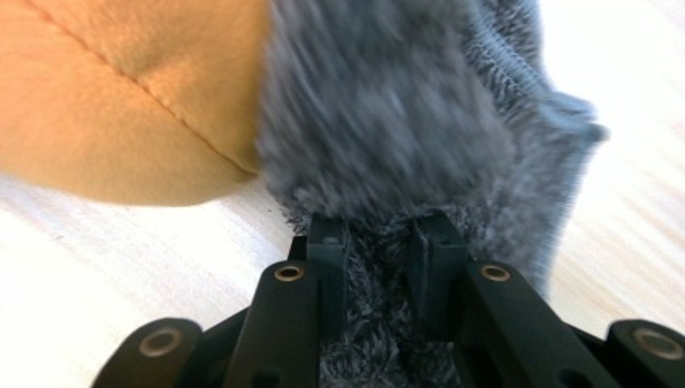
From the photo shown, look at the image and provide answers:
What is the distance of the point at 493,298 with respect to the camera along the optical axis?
0.063 meters

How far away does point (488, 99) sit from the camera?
0.096 meters

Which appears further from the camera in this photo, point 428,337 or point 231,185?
point 231,185

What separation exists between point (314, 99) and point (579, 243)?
124 millimetres

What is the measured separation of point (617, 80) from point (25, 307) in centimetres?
24.9

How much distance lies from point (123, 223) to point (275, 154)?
0.263 feet

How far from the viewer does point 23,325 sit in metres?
0.129

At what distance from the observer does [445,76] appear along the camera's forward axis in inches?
3.41

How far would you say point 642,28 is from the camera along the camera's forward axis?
0.147 meters

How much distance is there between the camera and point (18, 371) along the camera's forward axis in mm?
128

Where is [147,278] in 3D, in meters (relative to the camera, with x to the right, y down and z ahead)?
(-0.073, 0.032, 0.132)

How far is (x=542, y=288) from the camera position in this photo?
130 millimetres

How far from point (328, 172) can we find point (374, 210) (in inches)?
0.60

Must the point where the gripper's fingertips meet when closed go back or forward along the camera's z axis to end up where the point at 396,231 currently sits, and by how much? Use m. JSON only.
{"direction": "back", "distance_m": 0.021}

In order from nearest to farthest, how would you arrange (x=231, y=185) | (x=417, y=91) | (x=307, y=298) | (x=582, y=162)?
1. (x=307, y=298)
2. (x=417, y=91)
3. (x=231, y=185)
4. (x=582, y=162)

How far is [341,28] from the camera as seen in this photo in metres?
0.081

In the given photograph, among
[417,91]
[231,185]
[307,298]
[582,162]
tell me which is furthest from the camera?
[582,162]

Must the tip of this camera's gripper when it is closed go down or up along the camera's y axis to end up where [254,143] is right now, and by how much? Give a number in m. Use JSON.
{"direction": "up", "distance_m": 0.020}

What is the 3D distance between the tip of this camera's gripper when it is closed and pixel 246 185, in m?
0.051

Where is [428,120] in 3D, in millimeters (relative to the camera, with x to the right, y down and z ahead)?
(21, -18, 86)

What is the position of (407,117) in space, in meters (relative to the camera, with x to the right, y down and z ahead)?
(0.016, -0.019, 0.085)

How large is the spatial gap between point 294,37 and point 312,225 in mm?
44

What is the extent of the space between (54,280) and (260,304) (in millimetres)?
116

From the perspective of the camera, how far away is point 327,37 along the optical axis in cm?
8.1

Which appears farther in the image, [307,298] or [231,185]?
[231,185]

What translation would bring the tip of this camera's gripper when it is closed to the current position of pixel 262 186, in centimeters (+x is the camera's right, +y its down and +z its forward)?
(-3.9, -0.9, 2.3)

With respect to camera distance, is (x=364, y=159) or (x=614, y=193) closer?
(x=364, y=159)
